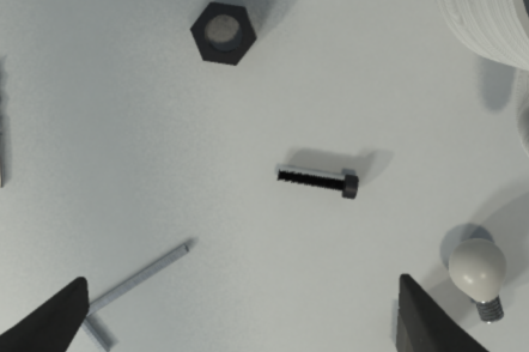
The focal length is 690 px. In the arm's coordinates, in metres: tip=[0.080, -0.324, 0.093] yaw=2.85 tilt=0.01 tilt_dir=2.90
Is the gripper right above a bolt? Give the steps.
Bolt: pixel (323, 182)
Where the gripper would land: (261, 137)
Gap right in the picture ≈ 0.029 m
Gap up in the picture ≈ -0.020 m
Picture right, in the arm's axes = (cos(yaw), sin(yaw)) = (cos(2.85), sin(2.85)) = (-0.958, 0.287)
Picture up, in the arm's axes = (-sin(yaw), cos(yaw)) = (-0.287, -0.958)
Move = gap right × picture right + gap up × picture up = 0.029 × (-0.958, 0.287) + (-0.020) × (-0.287, -0.958) = (-0.022, 0.027) m
Target = tip + move = (0.080, -0.324) + (-0.022, 0.027) = (0.058, -0.297) m
Length of the move = √((-0.022)² + 0.027²) = 0.035 m
Lined up (within 0.02 m)? 0.035 ≥ 0.02, so no
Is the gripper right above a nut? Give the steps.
Nut: pixel (202, 35)
Where the gripper would land: (261, 137)
Gap right in the picture ≈ -0.025 m
Gap up in the picture ≈ 0.048 m
Picture right, in the arm's axes = (cos(yaw), sin(yaw)) = (cos(2.85), sin(2.85)) = (-0.958, 0.287)
Picture up, in the arm's axes = (-sin(yaw), cos(yaw)) = (-0.287, -0.958)
Move = gap right × picture right + gap up × picture up = -0.025 × (-0.958, 0.287) + 0.048 × (-0.287, -0.958) = (0.010, -0.053) m
Target = tip + move = (0.080, -0.324) + (0.010, -0.053) = (0.090, -0.377) m
Length of the move = √(0.010² + (-0.053)²) = 0.054 m
Lined up (within 0.02 m)? 0.054 ≥ 0.02, so no
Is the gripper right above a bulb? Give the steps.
Bulb: pixel (480, 275)
Where the gripper would land: (261, 137)
Gap right in the picture ≈ 0.100 m
Gap up in the picture ≈ -0.061 m
Picture right, in the arm's axes = (cos(yaw), sin(yaw)) = (cos(2.85), sin(2.85)) = (-0.958, 0.287)
Picture up, in the arm's axes = (-sin(yaw), cos(yaw)) = (-0.287, -0.958)
Move = gap right × picture right + gap up × picture up = 0.100 × (-0.958, 0.287) + (-0.061) × (-0.287, -0.958) = (-0.078, 0.087) m
Target = tip + move = (0.080, -0.324) + (-0.078, 0.087) = (0.002, -0.237) m
Length of the move = √((-0.078)² + 0.087²) = 0.117 m
Lined up (within 0.02 m)? 0.117 ≥ 0.02, so no
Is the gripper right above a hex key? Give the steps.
Hex key: pixel (125, 290)
Where the gripper would land: (261, 137)
Gap right in the picture ≈ -0.069 m
Gap up in the picture ≈ -0.076 m
Picture right, in the arm's axes = (cos(yaw), sin(yaw)) = (cos(2.85), sin(2.85)) = (-0.958, 0.287)
Picture up, in the arm's axes = (-sin(yaw), cos(yaw)) = (-0.287, -0.958)
Move = gap right × picture right + gap up × picture up = -0.069 × (-0.958, 0.287) + (-0.076) × (-0.287, -0.958) = (0.088, 0.053) m
Target = tip + move = (0.080, -0.324) + (0.088, 0.053) = (0.168, -0.271) m
Length of the move = √(0.088² + 0.053²) = 0.103 m
Lined up (within 0.02 m)? 0.103 ≥ 0.02, so no
